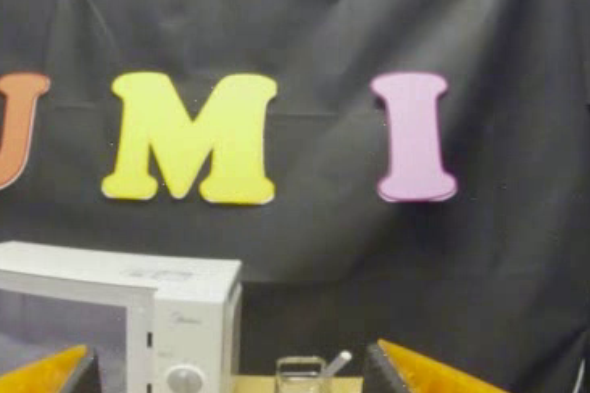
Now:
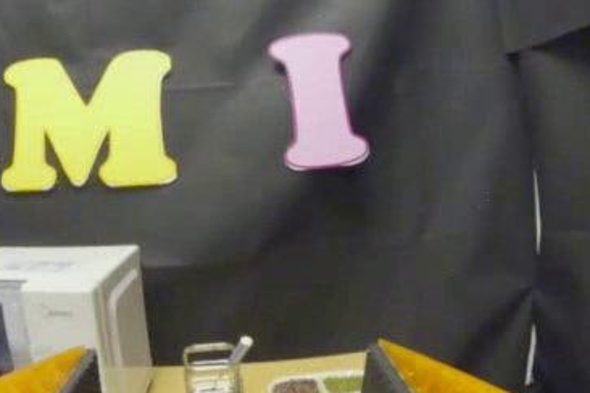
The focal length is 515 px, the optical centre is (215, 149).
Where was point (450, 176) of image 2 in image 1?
[526, 216]
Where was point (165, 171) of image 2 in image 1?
[263, 191]
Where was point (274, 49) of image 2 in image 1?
[376, 84]
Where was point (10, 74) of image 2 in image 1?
[118, 85]
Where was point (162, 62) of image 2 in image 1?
[268, 86]
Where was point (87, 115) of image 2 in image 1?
[192, 131]
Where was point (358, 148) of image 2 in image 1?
[447, 185]
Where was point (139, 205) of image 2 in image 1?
[236, 221]
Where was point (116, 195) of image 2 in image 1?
[214, 210]
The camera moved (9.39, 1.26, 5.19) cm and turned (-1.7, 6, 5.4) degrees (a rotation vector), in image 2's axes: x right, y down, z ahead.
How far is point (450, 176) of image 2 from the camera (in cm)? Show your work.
Same point in image 1: (526, 216)
Lens distortion: too large to triangulate
Estimated depth ≈ 94.0 cm
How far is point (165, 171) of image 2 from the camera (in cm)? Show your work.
Same point in image 1: (263, 191)
Lens distortion: too large to triangulate
Estimated depth ≈ 98.9 cm
